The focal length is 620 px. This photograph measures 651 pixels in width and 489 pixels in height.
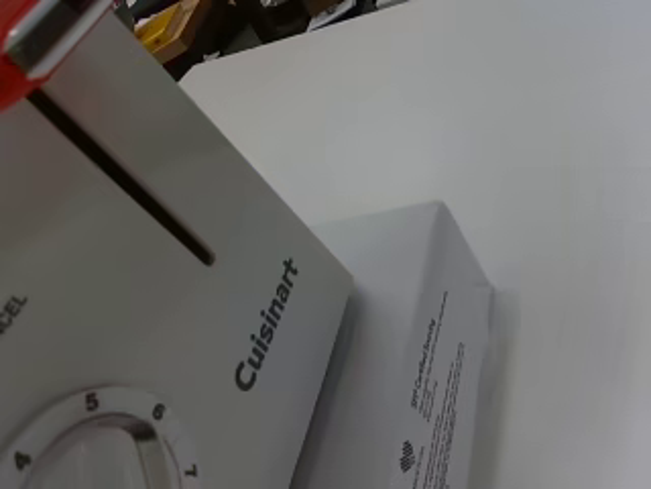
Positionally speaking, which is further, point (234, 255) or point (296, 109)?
point (296, 109)

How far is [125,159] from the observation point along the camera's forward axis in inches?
5.79

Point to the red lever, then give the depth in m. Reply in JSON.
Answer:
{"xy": [17, 47], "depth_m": 0.109}

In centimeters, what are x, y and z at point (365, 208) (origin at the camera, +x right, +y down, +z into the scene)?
(2.2, -2.1, 36.5)

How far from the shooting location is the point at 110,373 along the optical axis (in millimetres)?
134

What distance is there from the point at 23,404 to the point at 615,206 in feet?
0.790

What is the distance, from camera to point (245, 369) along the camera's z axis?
0.167 metres

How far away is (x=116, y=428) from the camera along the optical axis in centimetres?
13.3

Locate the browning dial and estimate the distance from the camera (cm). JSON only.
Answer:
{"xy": [96, 449], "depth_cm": 12.9}

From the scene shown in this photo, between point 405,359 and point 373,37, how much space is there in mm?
388

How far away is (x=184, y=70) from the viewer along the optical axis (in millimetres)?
1301

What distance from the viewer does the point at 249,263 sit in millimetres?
176

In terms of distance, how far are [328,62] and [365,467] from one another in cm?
42.5

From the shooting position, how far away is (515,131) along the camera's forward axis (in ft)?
1.114

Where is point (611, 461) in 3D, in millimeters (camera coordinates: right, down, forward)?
(91, 70, 201)

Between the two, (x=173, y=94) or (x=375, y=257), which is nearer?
(x=173, y=94)

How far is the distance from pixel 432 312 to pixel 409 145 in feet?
0.632

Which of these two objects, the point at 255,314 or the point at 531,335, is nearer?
the point at 255,314

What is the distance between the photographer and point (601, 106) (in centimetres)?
31.6
